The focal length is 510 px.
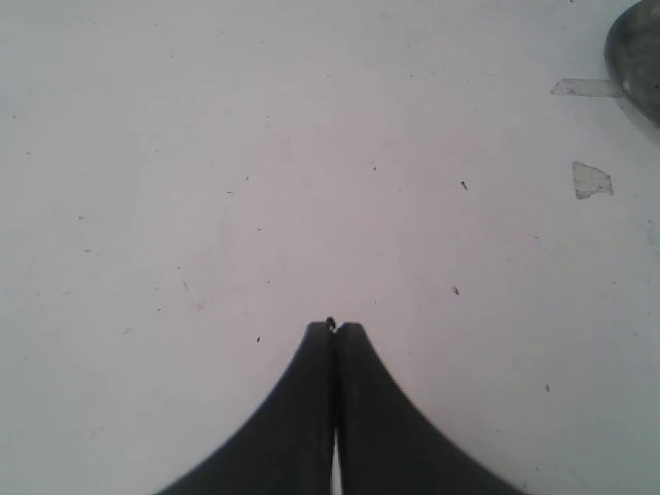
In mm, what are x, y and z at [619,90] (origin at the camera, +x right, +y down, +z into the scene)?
(199, -92, 351)

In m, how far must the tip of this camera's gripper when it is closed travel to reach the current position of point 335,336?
0.02

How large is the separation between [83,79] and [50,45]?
0.08 meters

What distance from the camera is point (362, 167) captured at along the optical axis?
1.120 feet

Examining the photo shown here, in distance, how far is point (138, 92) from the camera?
421 millimetres

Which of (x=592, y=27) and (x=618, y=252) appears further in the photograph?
(x=592, y=27)

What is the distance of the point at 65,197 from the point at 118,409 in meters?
0.17

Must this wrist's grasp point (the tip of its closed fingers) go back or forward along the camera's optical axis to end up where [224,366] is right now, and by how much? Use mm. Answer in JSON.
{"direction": "forward", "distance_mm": 139}

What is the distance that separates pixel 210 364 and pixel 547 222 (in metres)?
0.21

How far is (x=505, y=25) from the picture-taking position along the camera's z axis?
1.428 ft

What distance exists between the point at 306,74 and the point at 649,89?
0.24m

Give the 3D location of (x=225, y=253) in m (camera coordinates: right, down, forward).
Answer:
(-0.062, 0.017, 0.305)

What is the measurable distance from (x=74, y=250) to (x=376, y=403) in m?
0.29

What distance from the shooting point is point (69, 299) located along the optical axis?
291 millimetres

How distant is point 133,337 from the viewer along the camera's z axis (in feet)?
0.89

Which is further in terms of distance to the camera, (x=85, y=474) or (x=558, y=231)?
(x=558, y=231)

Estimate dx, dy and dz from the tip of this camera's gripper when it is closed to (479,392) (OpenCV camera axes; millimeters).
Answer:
(70, 48, 122)

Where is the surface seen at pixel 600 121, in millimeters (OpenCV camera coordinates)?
(184, -70, 346)

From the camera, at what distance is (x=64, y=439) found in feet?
0.79

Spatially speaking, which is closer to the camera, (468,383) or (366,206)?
(468,383)

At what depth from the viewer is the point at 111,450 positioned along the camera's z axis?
236 millimetres

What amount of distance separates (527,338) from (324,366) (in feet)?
0.64

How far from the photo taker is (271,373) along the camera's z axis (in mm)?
254

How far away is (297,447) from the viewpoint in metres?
0.07

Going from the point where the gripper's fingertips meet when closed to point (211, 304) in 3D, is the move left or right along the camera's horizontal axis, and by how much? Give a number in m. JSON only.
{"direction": "left", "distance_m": 0.066}

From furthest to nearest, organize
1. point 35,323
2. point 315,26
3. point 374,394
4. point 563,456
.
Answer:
point 315,26 → point 35,323 → point 563,456 → point 374,394

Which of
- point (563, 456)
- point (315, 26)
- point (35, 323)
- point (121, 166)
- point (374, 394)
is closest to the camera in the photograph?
point (374, 394)
